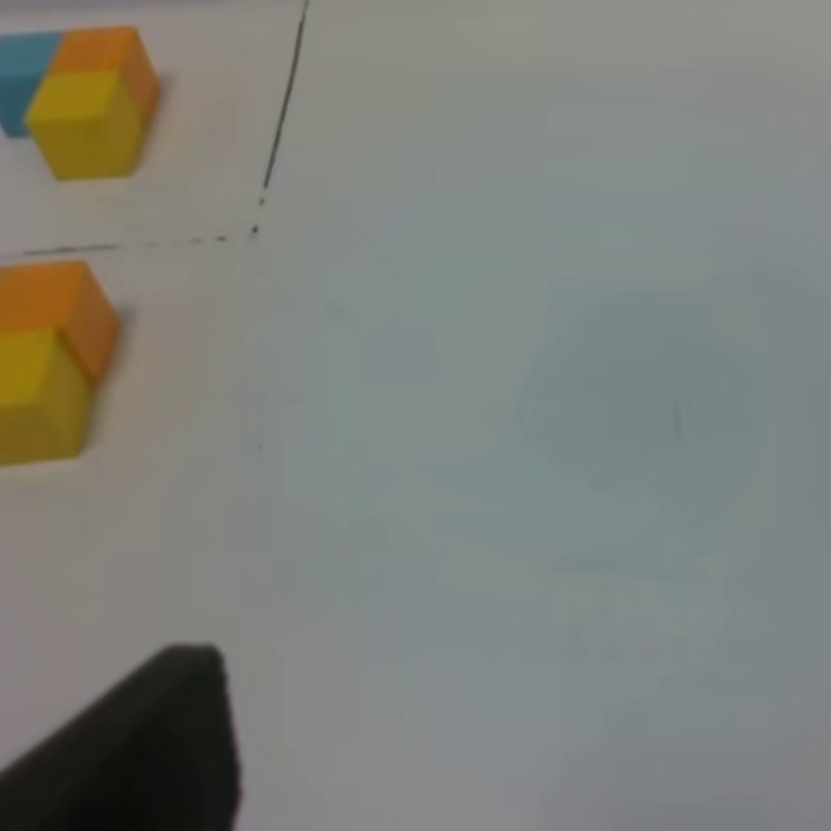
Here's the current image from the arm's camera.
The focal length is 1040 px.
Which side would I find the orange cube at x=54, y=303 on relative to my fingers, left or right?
Left
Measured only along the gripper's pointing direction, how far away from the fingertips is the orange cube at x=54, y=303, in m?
0.338 m
